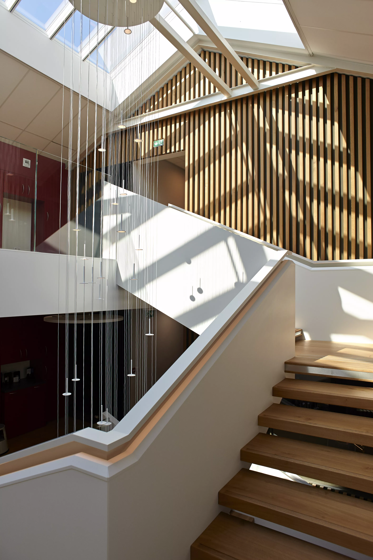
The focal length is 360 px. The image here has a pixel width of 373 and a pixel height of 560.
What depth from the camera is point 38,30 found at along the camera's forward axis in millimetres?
6480

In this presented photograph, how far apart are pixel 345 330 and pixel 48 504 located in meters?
4.15

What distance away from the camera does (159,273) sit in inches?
215

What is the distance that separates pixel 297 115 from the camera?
5.80 metres

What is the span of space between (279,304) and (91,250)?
12.0ft

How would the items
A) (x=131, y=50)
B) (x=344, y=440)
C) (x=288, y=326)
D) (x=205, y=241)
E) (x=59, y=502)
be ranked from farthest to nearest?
(x=205, y=241)
(x=131, y=50)
(x=288, y=326)
(x=344, y=440)
(x=59, y=502)

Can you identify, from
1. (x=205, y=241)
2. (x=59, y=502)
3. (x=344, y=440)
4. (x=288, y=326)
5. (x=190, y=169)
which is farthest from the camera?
(x=190, y=169)

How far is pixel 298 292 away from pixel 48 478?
164 inches

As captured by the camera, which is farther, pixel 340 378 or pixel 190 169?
pixel 190 169

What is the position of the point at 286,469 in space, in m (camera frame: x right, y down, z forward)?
(0.62, 1.18, 2.27)

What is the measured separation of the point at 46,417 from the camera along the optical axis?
318 inches

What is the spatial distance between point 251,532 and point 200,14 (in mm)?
5257

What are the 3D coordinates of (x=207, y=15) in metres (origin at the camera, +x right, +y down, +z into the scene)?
(0.34, -4.28, 5.90)

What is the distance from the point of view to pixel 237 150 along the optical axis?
6.46m

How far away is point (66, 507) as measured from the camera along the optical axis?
1.56 meters

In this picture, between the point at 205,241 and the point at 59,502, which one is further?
the point at 205,241

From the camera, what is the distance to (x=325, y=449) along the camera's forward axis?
2.43m

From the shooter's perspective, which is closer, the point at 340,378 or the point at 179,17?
the point at 340,378

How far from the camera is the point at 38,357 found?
7992mm

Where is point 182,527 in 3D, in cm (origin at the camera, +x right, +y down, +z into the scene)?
(-2, 126, 186)

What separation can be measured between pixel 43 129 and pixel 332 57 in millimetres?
5826

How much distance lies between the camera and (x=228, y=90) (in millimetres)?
6277

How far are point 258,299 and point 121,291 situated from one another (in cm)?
393
